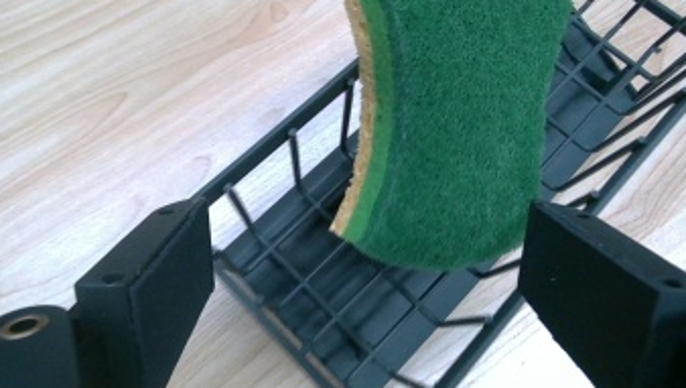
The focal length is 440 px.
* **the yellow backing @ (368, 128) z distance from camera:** 5 inches.
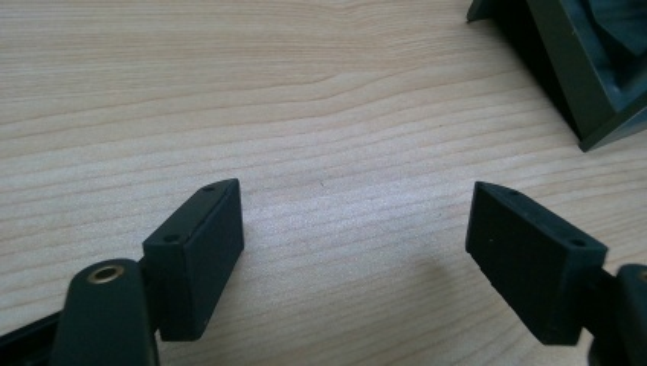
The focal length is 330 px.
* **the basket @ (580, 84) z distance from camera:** 5 inches.
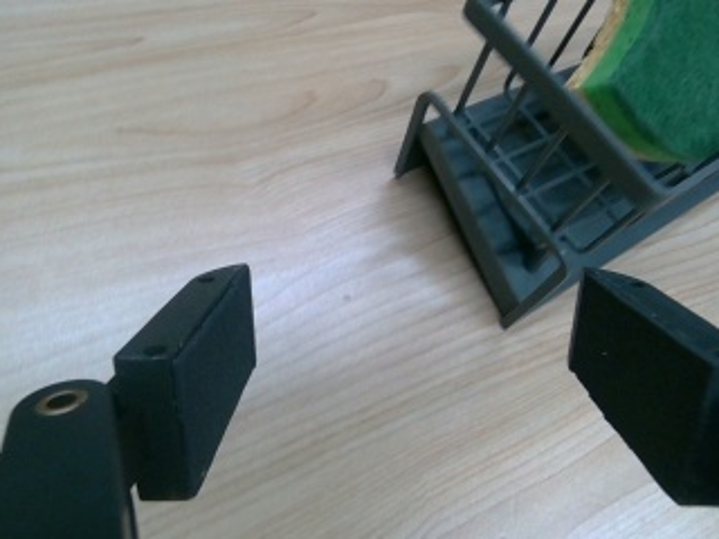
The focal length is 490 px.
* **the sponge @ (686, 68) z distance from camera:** 7 inches.
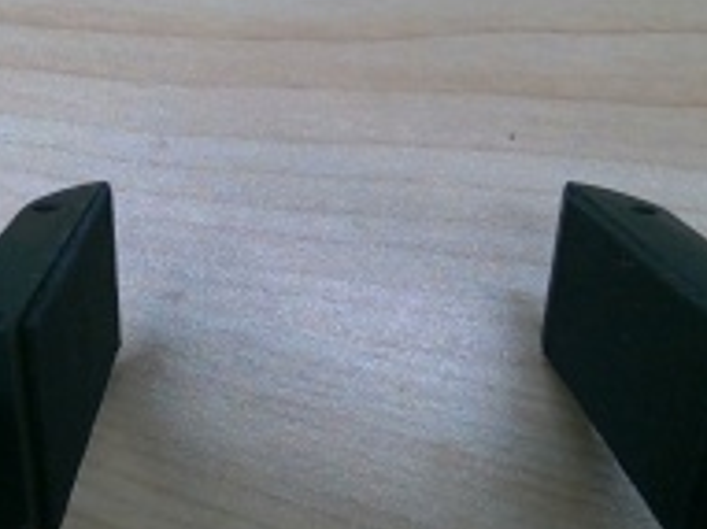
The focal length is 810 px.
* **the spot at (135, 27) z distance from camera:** 5 inches.
